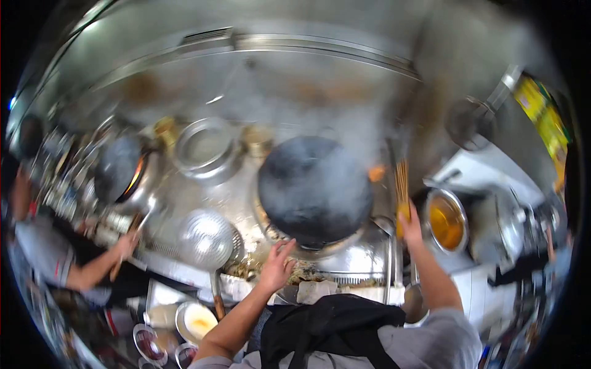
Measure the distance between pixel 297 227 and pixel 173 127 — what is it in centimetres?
90.5

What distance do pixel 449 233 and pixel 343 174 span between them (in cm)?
59.9

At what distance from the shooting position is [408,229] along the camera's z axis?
1.615ft

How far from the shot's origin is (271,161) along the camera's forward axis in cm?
70.4

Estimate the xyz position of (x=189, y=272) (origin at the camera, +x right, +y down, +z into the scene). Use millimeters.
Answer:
(-432, 361, 656)

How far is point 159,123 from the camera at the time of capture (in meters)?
0.947

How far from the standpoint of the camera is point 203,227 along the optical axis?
73.8 cm

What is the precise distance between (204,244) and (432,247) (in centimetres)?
94.2

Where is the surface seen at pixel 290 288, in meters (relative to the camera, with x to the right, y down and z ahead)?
(-0.005, 0.389, 0.651)

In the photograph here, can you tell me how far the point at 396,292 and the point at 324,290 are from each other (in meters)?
0.339

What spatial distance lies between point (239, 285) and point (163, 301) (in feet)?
1.342

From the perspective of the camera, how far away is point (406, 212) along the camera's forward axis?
523 millimetres

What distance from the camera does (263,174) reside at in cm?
65.1

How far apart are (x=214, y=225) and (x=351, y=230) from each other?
55.2 centimetres

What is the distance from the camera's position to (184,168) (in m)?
0.868

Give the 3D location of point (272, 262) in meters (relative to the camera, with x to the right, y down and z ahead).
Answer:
(-0.050, 0.201, 0.474)

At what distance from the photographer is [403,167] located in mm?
571

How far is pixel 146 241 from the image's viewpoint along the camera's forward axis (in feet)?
2.413
